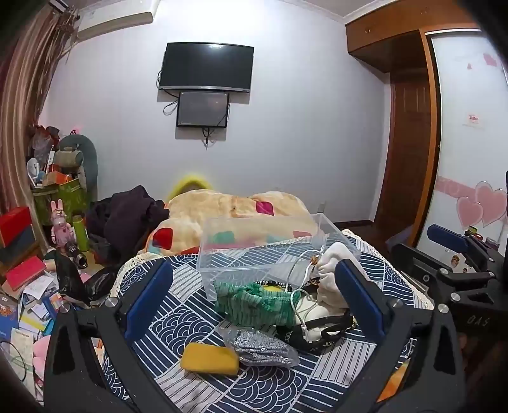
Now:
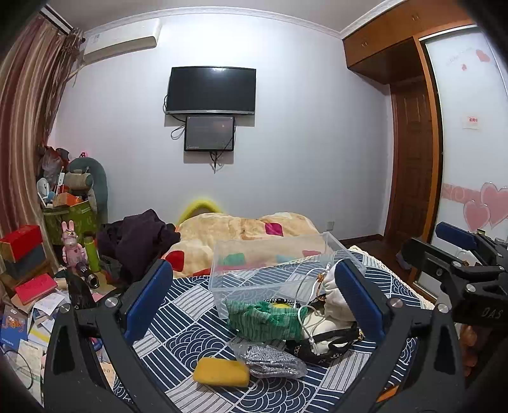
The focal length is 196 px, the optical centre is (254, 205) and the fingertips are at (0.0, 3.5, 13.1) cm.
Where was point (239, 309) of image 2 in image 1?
[228, 292]
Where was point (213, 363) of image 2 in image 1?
[202, 350]
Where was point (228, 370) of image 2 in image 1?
[217, 357]
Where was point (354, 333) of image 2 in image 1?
[348, 321]
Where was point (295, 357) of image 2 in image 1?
[287, 344]
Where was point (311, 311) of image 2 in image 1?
[304, 295]
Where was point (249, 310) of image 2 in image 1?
[238, 293]
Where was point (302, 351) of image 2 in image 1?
[293, 338]
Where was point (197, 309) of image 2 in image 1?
[184, 289]
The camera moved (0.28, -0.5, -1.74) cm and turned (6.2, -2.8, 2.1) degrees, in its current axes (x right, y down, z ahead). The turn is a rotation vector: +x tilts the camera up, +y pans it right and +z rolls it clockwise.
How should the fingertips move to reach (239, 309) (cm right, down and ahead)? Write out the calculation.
In image 1: (228, 292)
Lens distortion: too large to triangulate
Depth by eye ≈ 22.2 cm
Right of the camera ≈ -1.9 cm
Down from the camera ≈ 13.3 cm
Offset = (right, down, depth) - fingertips = (-1.9, 13.3, 22.2) - (0.0, 3.5, 13.1) = (-1.9, 9.8, 9.1) cm
Would the fingertips close on that exact spot? no
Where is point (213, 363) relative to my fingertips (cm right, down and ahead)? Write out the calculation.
In image 1: (202, 350)
Lens distortion: too large to triangulate
Depth by eye ≈ 17.2 cm
Right of the camera ≈ -4.8 cm
Down from the camera ≈ 18.9 cm
Offset = (right, down, depth) - fingertips = (-4.8, 18.9, 17.2) - (0.0, 3.5, 13.1) = (-4.8, 15.4, 4.1) cm
Would the fingertips close on that exact spot? no
